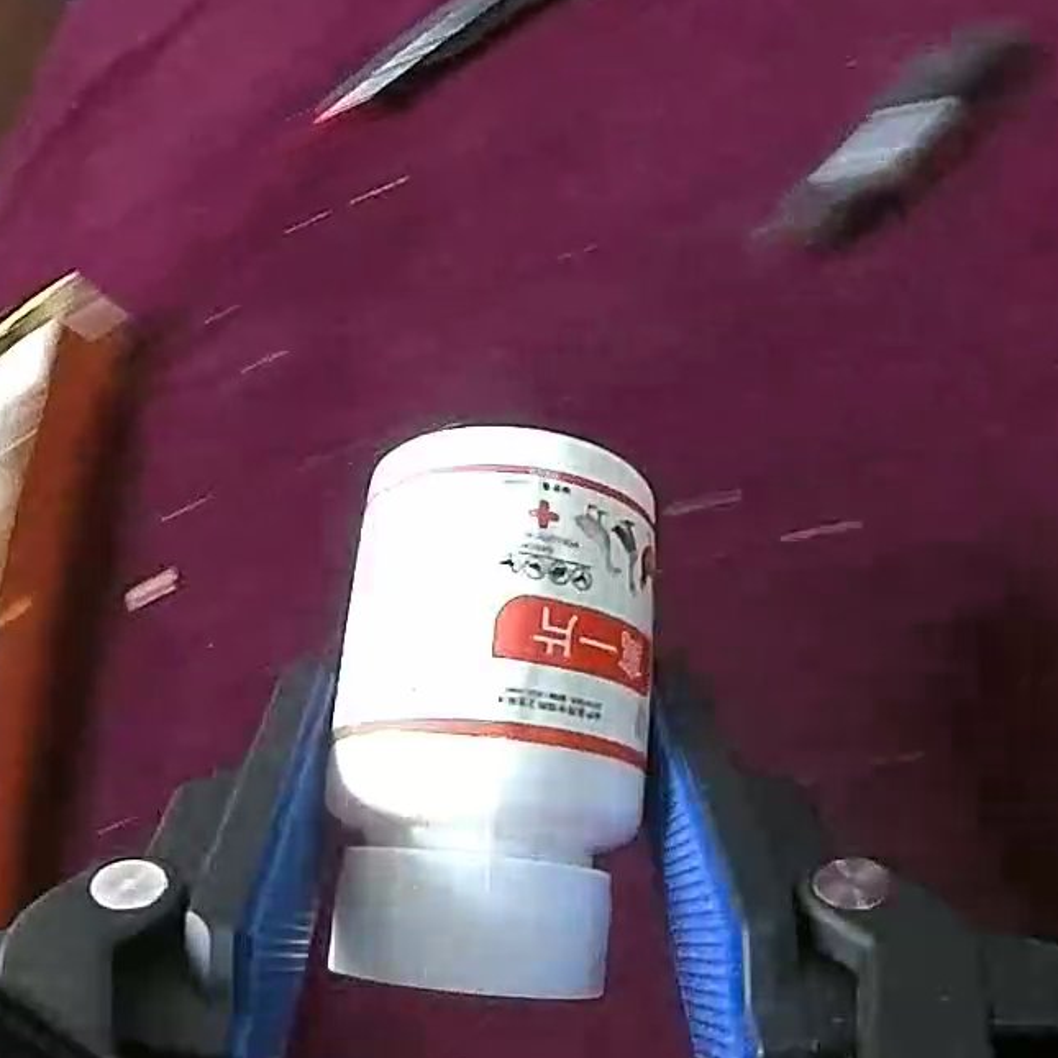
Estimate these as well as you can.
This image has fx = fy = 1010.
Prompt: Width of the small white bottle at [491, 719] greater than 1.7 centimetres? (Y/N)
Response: Y

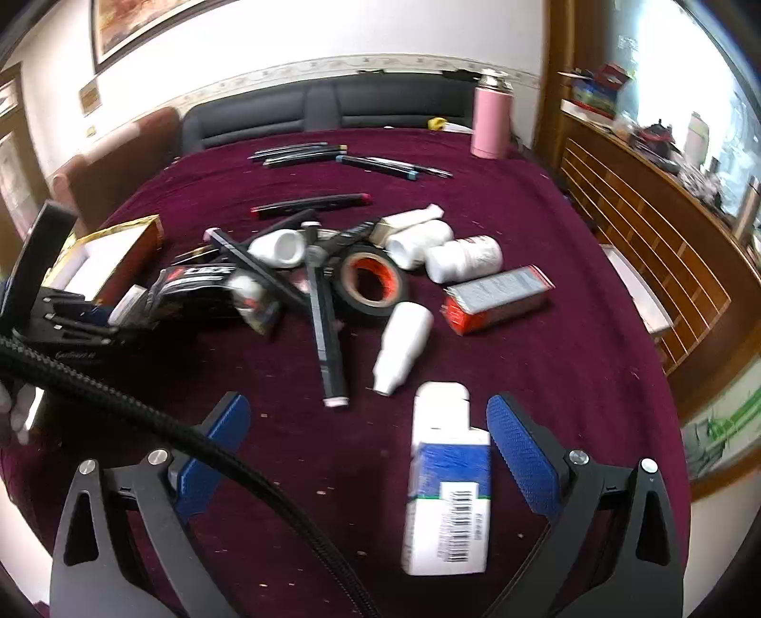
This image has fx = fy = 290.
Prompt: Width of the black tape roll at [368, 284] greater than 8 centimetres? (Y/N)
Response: N

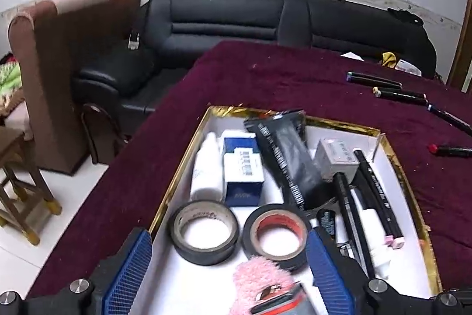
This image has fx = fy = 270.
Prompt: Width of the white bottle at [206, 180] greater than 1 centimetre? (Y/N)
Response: Y

